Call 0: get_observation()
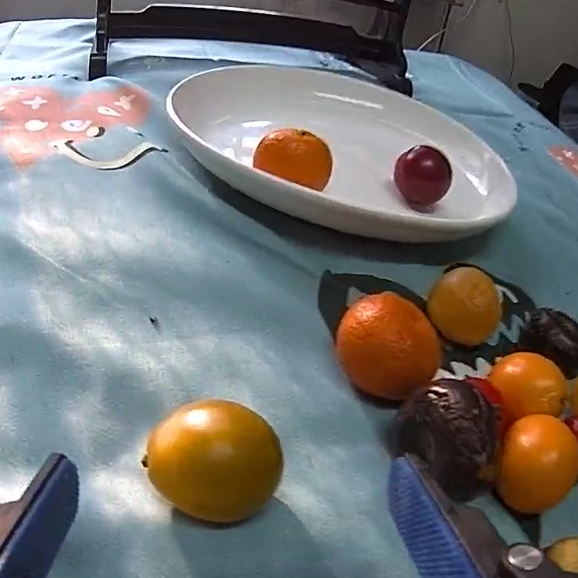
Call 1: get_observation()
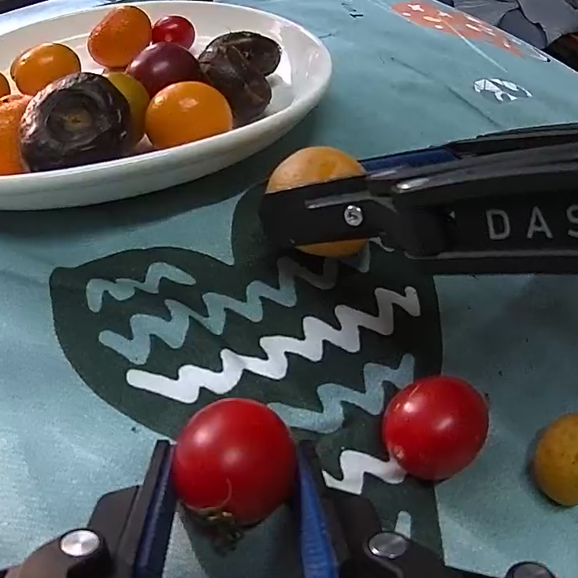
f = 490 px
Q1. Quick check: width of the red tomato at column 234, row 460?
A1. 1.2 in

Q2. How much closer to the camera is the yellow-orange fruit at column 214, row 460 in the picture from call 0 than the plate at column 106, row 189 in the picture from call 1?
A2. 1.3 in

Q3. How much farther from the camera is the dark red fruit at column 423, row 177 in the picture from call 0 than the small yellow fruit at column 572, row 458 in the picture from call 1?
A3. 6.8 in

